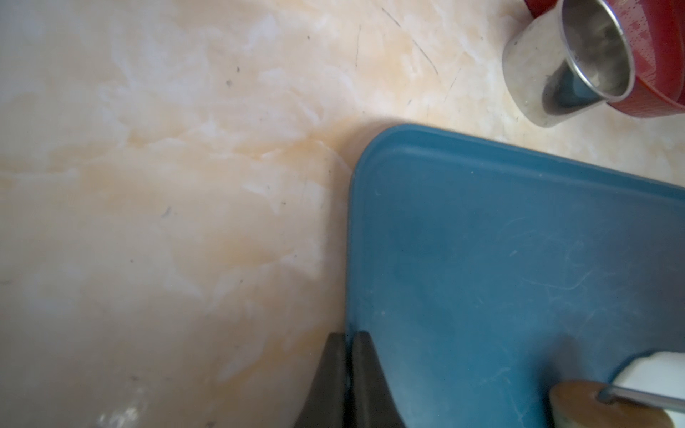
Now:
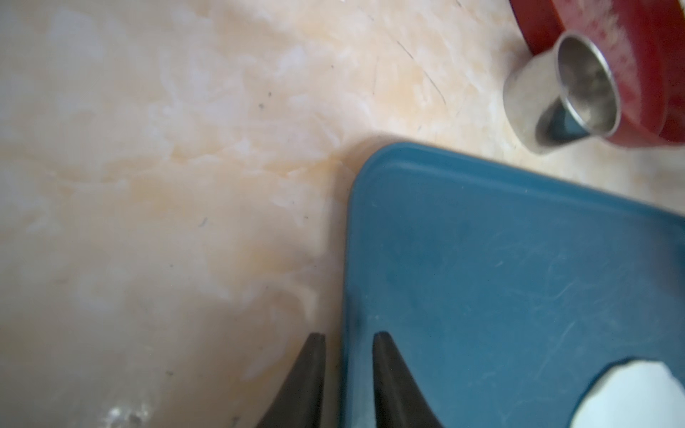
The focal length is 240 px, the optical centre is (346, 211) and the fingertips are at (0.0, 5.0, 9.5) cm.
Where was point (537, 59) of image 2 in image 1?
[539, 20]
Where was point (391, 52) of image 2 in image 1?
[375, 19]
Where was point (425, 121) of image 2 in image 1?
[416, 94]
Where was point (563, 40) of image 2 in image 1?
out of view
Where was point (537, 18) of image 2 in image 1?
out of view
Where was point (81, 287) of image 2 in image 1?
[29, 288]
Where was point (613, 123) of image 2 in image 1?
[626, 87]
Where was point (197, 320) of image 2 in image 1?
[163, 320]
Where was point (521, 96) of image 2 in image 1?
[522, 62]
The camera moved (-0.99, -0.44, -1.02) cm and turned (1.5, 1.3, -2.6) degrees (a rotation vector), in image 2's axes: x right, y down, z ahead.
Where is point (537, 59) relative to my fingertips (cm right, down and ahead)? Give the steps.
Match in image 1: (539, 20)
Lens distortion: small
Without the rotation = (539, 20) rotated by (-1.5, -1.3, 2.6) degrees = (535, 42)
Disparity in y = 42 - 59 = -17 px
Pixels from centre = 42 - 211 = -169 px
Depth = (focal length * move down - pixels from centre * move ahead) / disparity = (240 * (-0.44) - (-169) * (-1.02)) / (-17) = (-105.6 - 172.38) / (-17) = -277.98 / (-17) = 16.4 cm
Right of the camera ≈ 13.1 cm
Down from the camera ≈ -9.8 cm
Offset = (right, down, depth) - fingertips = (13.1, -9.8, 16.4) - (0.0, 5.0, 9.5) = (13.1, -14.8, 6.9) cm
Between the fingers? no
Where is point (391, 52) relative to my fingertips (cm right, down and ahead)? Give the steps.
Match in image 1: (375, 19)
Lens distortion: small
Without the rotation = (375, 19) rotated by (-1.5, -1.3, 2.6) degrees = (377, 31)
Disparity in y = 31 - 52 = -21 px
Pixels from centre = 31 - 211 = -180 px
Depth = (focal length * move down - pixels from centre * move ahead) / disparity = (240 * (-0.44) - (-180) * (-1.02)) / (-21) = (-105.6 - 183.6) / (-21) = -289.2 / (-21) = 13.8 cm
Right of the camera ≈ 2.6 cm
Down from the camera ≈ -8.6 cm
Offset = (right, down, depth) - fingertips = (2.6, -8.6, 13.8) - (0.0, 5.0, 9.5) = (2.6, -13.6, 4.3) cm
Between the fingers? no
